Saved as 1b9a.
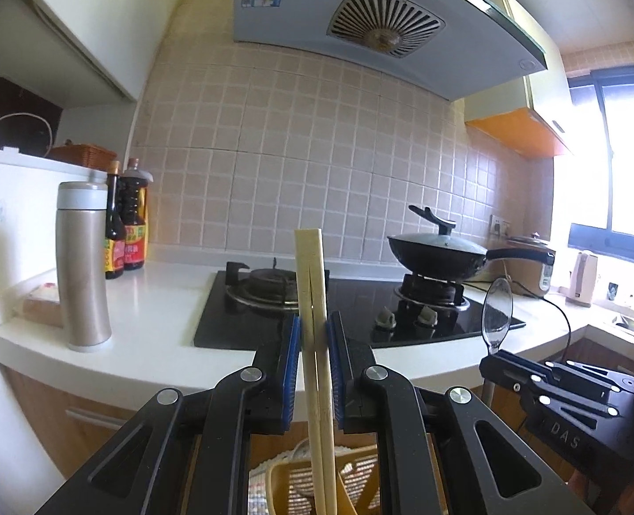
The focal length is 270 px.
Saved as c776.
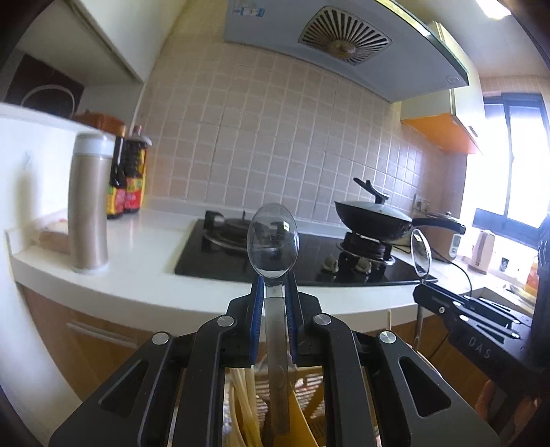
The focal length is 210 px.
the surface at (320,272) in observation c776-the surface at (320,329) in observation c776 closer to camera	surface at (320,329) in observation c776
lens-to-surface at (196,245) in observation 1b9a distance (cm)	78.0
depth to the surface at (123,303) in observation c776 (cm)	21.1
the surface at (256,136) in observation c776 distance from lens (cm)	77.4
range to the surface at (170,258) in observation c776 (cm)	36.0
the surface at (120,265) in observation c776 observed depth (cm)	28.0
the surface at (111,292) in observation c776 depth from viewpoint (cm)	21.0
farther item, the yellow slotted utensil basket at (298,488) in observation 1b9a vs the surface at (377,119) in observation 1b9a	surface at (377,119) in observation 1b9a
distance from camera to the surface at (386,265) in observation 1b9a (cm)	95.1
